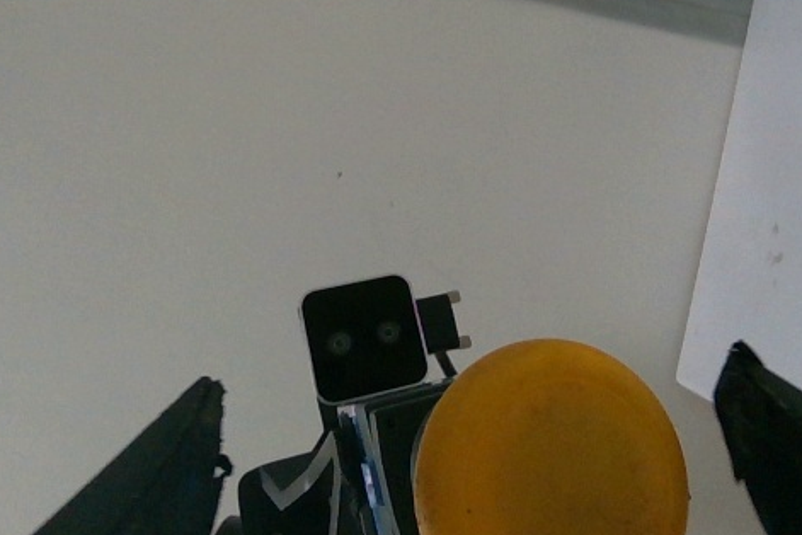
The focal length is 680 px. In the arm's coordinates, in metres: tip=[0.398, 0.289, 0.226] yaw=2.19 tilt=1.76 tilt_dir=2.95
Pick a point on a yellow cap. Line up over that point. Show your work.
Yellow cap: at (549, 484)
Where the gripper would land: (453, 383)
Offset right in the image: about -0.011 m (measured in the arm's xy plane; from this camera angle, the point appears right of the landing spot)
Offset up in the image: about -0.010 m
Image right, in the arm's axes = (cos(yaw), sin(yaw)) = (cos(2.19), sin(2.19)) = (-0.580, 0.814)
Image up, in the arm's axes = (-sin(yaw), cos(yaw)) = (-0.814, -0.580)
Move = offset right * image right + offset up * image up = -0.011 * (-0.580, 0.814) + (-0.010) * (-0.814, -0.580) = (0.015, -0.003) m
Target = tip + move = (0.398, 0.289) + (0.015, -0.003) = (0.413, 0.286) m
Length of the move = sqrt(0.015^2 + (-0.003)^2) = 0.015 m
Lined up before the move (within 0.02 m)? 0.015 < 0.02, so yes
